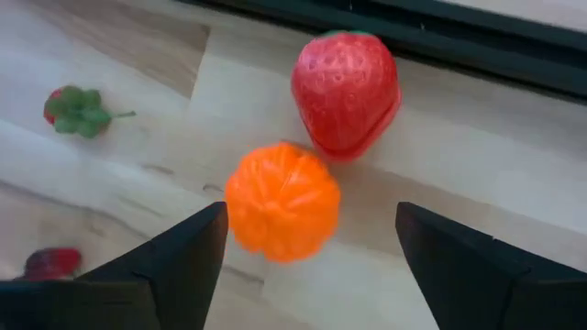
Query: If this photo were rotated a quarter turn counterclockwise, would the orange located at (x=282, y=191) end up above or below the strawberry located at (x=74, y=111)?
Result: above
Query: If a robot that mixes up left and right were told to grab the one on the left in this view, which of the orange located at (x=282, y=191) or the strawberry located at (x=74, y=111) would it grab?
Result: the orange
